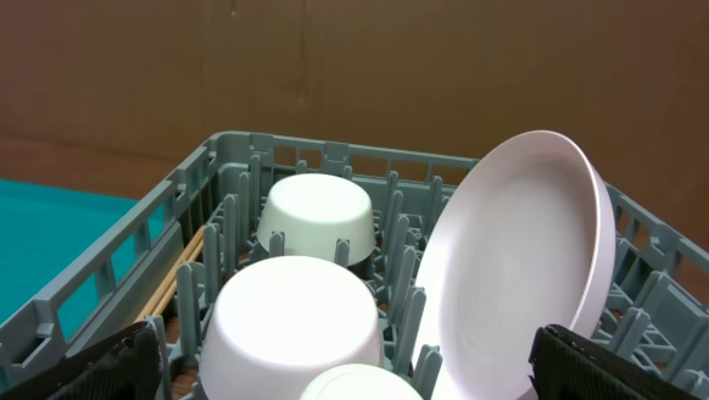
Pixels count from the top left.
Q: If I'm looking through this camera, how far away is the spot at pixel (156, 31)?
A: 557 mm
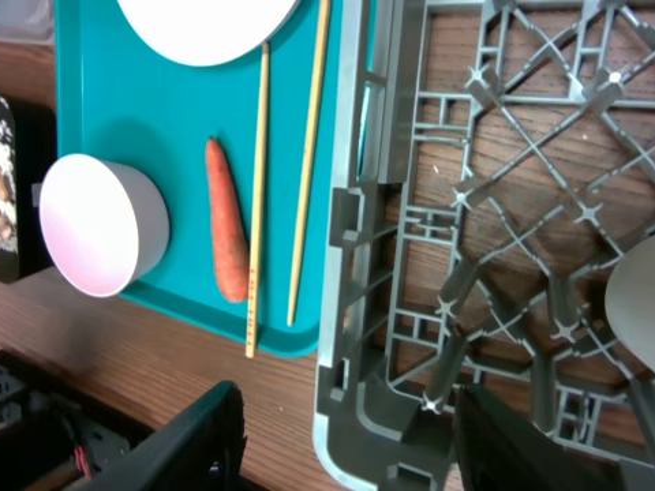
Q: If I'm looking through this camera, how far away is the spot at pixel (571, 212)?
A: 249 mm
